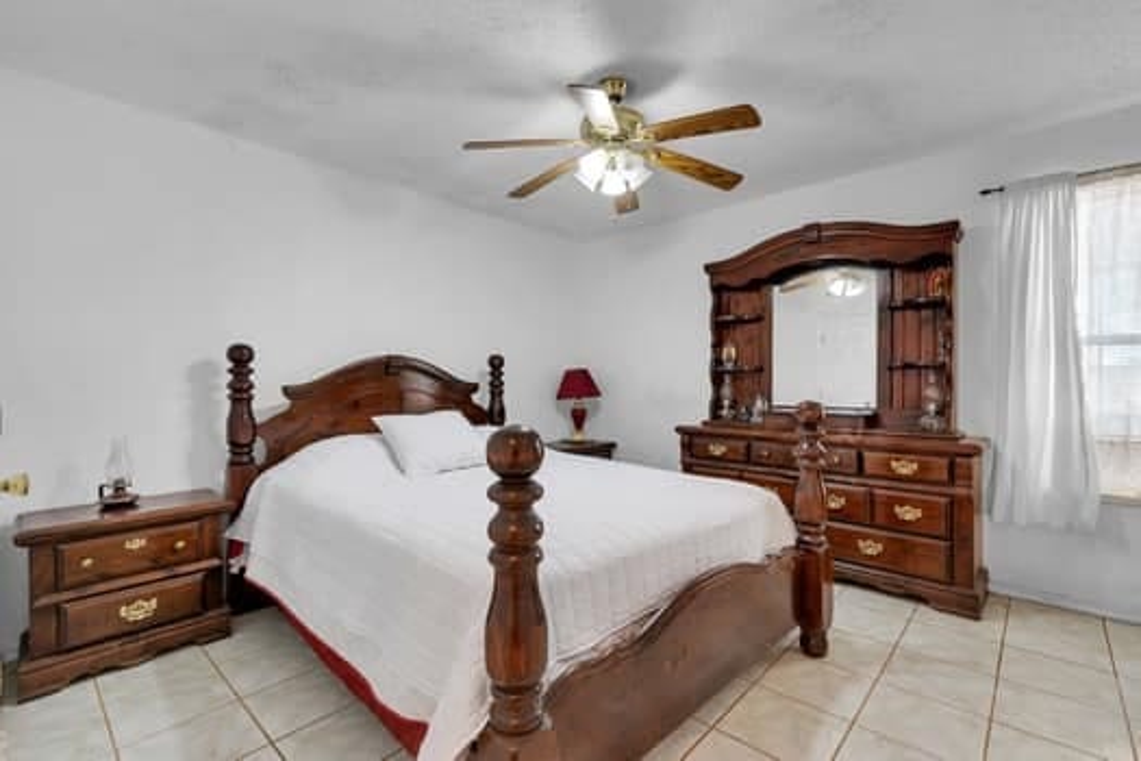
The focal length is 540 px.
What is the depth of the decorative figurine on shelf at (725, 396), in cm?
383.6
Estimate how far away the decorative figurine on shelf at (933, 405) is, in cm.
300.0
